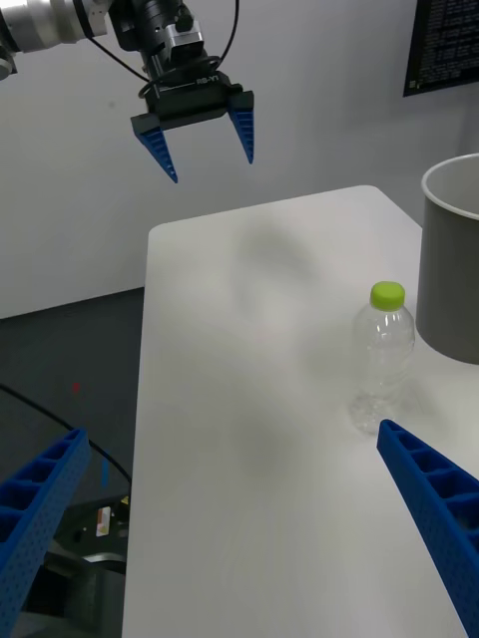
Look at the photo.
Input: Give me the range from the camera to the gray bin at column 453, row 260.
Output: Approximately 0.441 meters.
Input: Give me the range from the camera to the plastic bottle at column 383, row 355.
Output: Approximately 0.382 meters.
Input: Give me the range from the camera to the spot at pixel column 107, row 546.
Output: Approximately 0.823 meters.
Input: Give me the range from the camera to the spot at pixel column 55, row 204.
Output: Approximately 1.455 meters.
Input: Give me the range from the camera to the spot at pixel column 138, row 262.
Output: Approximately 1.681 meters.
